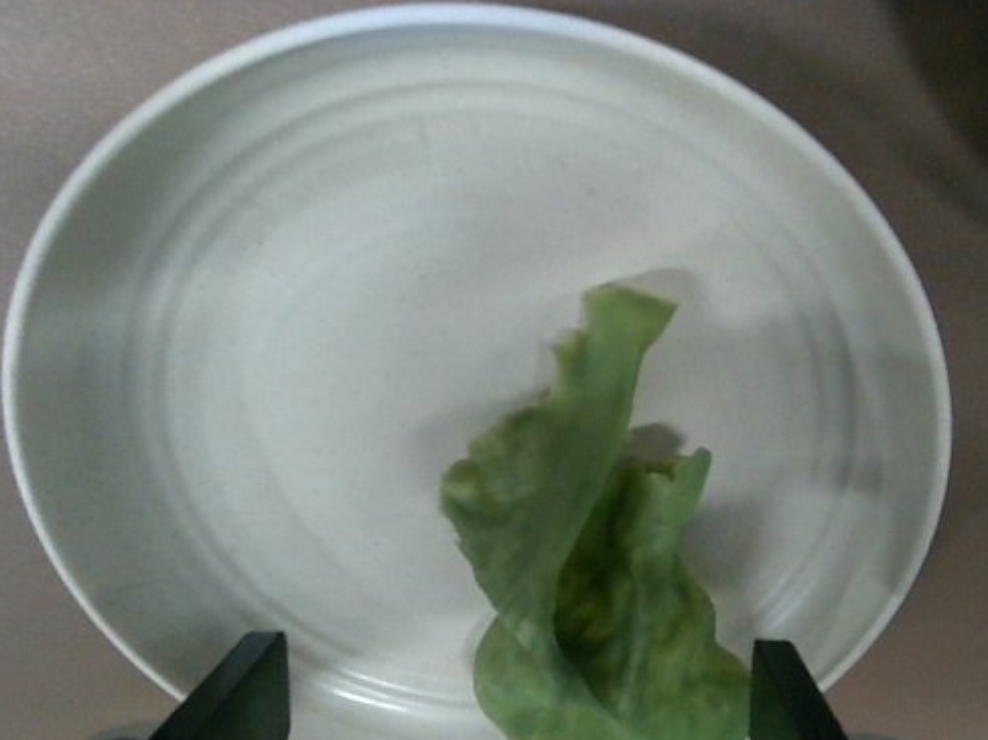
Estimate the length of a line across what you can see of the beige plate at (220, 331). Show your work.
Real size: about 18.6 cm
Edges: (3, 403), (950, 403)
Size in pixels = 950 - 3 = 947 px
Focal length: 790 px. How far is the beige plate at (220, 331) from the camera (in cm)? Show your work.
Depth = focal length * real size / size in pixels = 790 * 18.6 / 947 = 15.5 cm
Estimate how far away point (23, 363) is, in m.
0.153
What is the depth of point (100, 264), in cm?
15.2
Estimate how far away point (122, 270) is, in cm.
15.6
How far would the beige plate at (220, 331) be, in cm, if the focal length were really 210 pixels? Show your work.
Depth = focal length * real size / size in pixels = 210 * 18.6 / 947 = 4.1 cm
